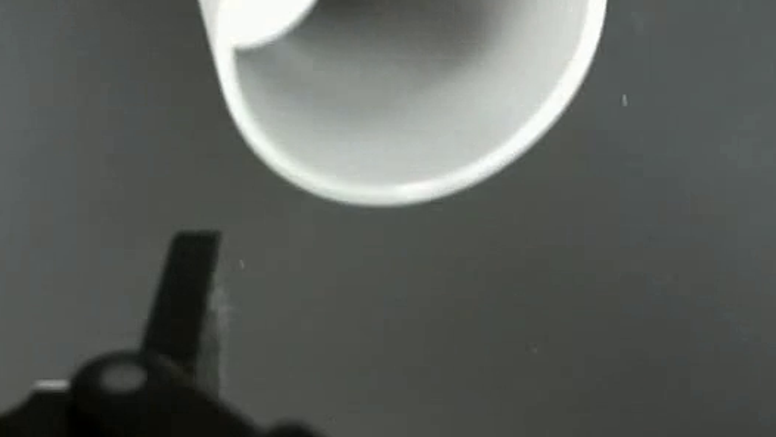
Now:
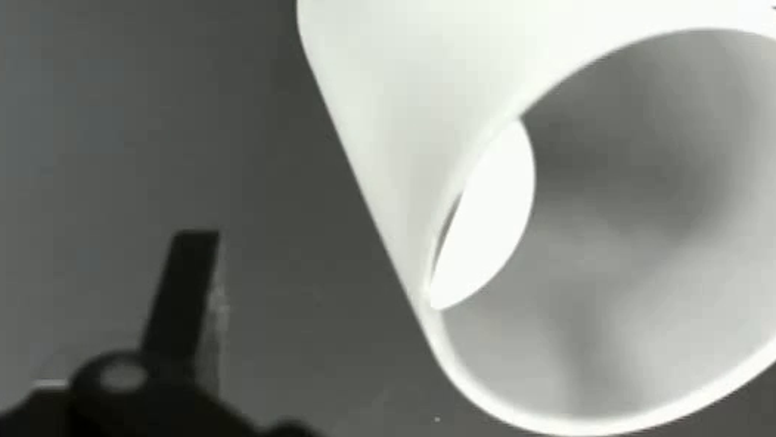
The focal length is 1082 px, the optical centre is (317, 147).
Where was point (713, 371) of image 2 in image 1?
[451, 163]
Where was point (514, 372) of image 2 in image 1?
[286, 134]
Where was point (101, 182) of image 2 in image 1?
out of view
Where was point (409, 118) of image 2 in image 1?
out of view
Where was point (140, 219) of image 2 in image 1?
out of view
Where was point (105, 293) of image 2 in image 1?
out of view
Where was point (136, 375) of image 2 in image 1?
on the gripper
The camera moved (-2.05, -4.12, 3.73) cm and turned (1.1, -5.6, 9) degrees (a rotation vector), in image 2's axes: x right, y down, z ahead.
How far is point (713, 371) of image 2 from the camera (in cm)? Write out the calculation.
In image 1: (451, 163)
Lens distortion: small
Corrected for the turn = (451, 163) rotated by (-1.1, 5.6, -9) degrees = (562, 154)
Disparity in y = 154 − 371 = -217 px
Pixels from centre = 154 − 147 = 7 px
Depth = (focal length × move down − pixels from centre × move ahead) / disparity = (1082 × (-4.12) − 7 × 3.73) / (-217) = (-4457.84 − 26.11) / (-217) = -4483.95 / (-217) = 20.7 cm
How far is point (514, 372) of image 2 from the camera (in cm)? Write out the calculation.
In image 1: (286, 134)
Lens distortion: small
Corrected for the turn = (286, 134) rotated by (-1.1, 5.6, -9) degrees = (391, 151)
Disparity in y = 151 − 372 = -221 px
Pixels from centre = 151 − 147 = 4 px
Depth = (focal length × move down − pixels from centre × move ahead) / disparity = (1082 × (-4.12) − 4 × 3.73) / (-221) = (-4457.84 − 14.92) / (-221) = -4472.76 / (-221) = 20.2 cm
